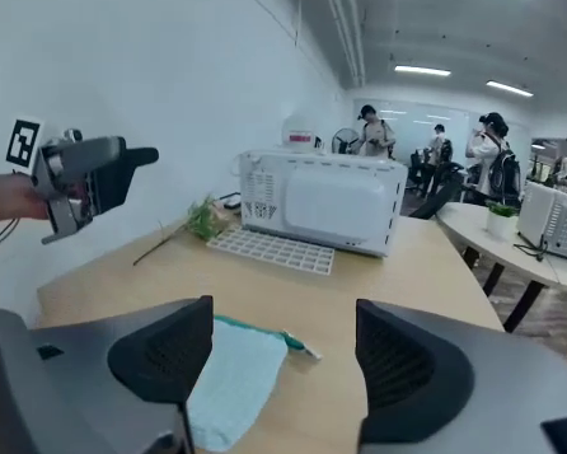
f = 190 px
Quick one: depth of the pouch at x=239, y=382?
204 millimeters
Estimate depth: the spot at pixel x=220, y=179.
1071 millimeters
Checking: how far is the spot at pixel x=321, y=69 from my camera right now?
2385 millimeters
